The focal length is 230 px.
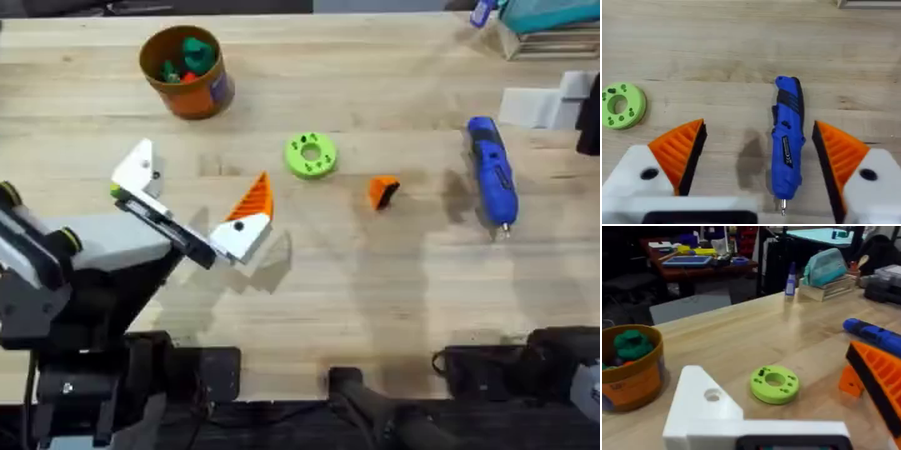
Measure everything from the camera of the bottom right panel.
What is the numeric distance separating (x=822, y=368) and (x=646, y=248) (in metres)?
2.223

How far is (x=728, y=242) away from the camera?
6.507 ft

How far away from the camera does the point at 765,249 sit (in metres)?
2.946

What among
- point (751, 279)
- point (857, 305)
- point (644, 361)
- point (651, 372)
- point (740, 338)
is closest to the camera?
point (644, 361)

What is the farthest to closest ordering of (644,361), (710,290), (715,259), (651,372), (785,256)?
(785,256), (710,290), (715,259), (651,372), (644,361)

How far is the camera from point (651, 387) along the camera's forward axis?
0.371m

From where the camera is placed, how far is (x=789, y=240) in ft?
8.185

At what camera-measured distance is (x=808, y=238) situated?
215.3 cm

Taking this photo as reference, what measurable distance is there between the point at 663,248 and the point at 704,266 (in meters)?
0.783

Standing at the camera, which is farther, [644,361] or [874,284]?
[874,284]

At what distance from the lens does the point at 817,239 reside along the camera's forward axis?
211.5cm

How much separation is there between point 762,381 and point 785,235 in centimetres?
238.0

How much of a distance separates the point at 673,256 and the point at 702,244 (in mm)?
428

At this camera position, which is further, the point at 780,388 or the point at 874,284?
the point at 874,284

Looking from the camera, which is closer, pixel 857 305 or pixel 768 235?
pixel 857 305

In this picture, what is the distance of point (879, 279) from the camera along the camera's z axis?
791mm

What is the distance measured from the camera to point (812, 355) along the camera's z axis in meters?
0.524

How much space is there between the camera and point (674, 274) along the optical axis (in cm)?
143.1

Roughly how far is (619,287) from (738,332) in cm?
209.2

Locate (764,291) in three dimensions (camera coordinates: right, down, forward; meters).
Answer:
(0.164, -0.604, 2.973)

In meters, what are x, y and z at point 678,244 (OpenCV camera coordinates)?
(-0.691, -0.883, 2.117)

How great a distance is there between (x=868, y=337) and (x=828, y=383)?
199 mm

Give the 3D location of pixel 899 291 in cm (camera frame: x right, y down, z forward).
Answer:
(48.1, -15.2, 76.1)
